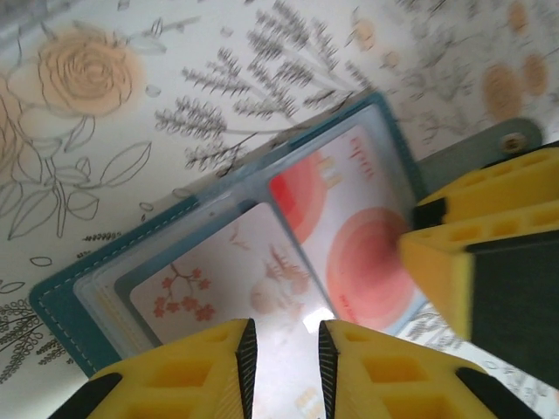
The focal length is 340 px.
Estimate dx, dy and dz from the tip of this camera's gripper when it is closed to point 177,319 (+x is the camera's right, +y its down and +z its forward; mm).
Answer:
(-36, 2, 17)

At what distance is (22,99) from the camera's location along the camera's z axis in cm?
10.2

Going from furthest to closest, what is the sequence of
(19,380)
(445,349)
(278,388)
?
1. (445,349)
2. (278,388)
3. (19,380)

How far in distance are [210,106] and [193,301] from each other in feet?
0.232

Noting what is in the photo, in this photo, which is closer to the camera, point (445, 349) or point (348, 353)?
point (348, 353)

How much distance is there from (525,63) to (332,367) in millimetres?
239

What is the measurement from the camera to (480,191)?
0.469 ft

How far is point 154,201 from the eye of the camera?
11.8cm

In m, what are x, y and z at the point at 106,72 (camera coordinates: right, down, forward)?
(-0.058, -0.046, 0.112)

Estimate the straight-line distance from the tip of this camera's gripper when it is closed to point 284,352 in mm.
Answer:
40

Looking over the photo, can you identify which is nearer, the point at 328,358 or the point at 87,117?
the point at 328,358

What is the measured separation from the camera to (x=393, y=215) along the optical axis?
15.7 cm

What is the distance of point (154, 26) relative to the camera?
119 millimetres

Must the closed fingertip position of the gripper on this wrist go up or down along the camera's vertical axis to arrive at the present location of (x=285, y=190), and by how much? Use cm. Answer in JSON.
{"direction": "up", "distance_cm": 4.2}

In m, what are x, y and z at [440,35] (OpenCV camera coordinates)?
(0.086, -0.095, 0.183)

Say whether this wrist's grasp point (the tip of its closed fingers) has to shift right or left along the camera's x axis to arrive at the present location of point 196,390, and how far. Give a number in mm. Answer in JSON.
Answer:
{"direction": "left", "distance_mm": 16}

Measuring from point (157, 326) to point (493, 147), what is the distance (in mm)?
167

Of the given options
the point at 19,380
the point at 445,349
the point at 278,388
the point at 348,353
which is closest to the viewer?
the point at 348,353

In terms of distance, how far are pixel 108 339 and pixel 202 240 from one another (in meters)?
0.043

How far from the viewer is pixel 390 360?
2.71 inches

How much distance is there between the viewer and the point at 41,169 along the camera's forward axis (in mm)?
104

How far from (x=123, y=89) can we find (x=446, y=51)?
167 mm

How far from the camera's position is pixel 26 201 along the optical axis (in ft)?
0.336

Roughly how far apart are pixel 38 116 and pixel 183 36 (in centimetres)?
5.6

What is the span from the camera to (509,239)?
0.321ft

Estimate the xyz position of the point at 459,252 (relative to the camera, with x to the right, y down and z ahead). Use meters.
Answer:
(0.055, 0.013, 0.105)

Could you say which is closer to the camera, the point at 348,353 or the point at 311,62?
the point at 348,353
